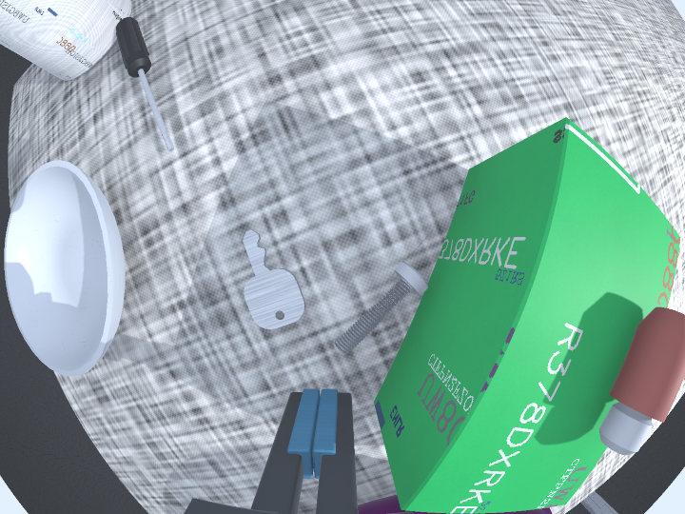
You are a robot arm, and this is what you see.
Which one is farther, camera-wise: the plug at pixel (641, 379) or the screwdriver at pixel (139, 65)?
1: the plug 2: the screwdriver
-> 2
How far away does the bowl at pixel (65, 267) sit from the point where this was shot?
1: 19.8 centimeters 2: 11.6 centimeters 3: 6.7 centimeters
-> 2
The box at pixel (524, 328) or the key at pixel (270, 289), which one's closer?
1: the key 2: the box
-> 2
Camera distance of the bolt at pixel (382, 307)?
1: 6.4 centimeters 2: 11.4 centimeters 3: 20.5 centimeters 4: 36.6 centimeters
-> 2
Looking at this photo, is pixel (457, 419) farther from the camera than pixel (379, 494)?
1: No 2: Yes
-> 1
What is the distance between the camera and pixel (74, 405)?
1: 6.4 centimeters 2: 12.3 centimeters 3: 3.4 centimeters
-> 2
